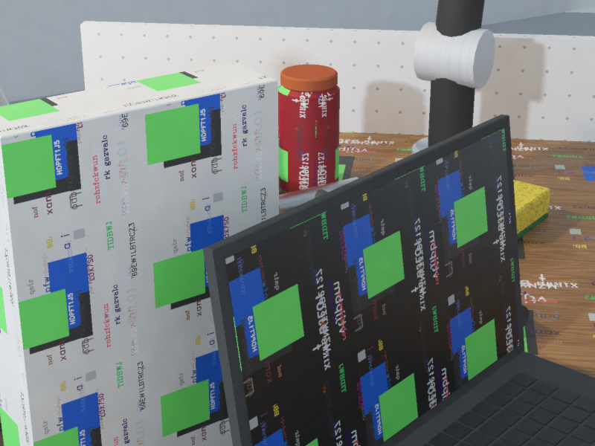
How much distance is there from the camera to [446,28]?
130.7 centimetres

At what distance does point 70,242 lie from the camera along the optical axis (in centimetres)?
70.4

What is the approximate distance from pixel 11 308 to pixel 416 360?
30.7cm

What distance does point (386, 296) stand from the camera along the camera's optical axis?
2.699 feet

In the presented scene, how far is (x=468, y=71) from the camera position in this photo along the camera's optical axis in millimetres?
1297

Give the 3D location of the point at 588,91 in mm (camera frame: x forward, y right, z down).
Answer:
(1471, 368, -166)

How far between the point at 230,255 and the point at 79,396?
0.468 ft

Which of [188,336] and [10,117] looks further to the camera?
[188,336]

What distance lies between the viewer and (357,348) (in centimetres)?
80.4

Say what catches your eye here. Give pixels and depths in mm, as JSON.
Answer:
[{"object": "jar", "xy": [308, 127], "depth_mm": 1281}]

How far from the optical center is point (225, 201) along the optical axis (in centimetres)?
76.4

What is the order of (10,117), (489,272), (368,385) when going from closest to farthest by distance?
1. (10,117)
2. (368,385)
3. (489,272)

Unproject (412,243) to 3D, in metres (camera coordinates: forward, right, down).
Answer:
(0.839, 0.083, 0.015)

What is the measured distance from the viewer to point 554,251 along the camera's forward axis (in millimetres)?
1190

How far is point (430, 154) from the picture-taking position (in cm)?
84.4

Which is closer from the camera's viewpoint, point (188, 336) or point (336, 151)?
point (188, 336)

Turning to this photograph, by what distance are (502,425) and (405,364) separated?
0.304ft

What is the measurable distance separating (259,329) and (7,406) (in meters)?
0.179
